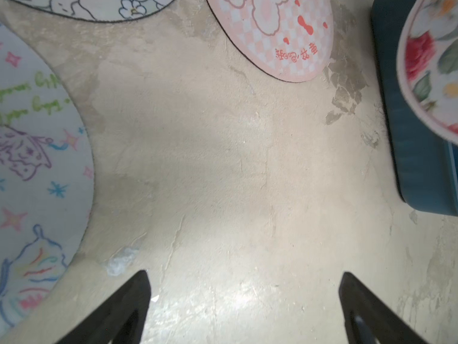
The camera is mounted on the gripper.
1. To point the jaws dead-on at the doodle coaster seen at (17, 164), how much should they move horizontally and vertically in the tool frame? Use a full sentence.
The in-plane displacement from the gripper axis to the doodle coaster seen at (17, 164) amounts to 12.1 cm left and 4.2 cm up.
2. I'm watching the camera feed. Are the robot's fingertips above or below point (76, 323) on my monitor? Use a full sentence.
In the image, the robot's fingertips are above point (76, 323).
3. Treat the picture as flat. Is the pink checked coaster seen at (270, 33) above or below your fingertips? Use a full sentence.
The pink checked coaster seen at (270, 33) appears above the fingertips in the picture.
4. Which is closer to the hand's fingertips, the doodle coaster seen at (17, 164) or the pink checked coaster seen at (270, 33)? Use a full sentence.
Measured against the doodle coaster seen at (17, 164) and the pink checked coaster seen at (270, 33), the gripper tips sit closer to the doodle coaster.
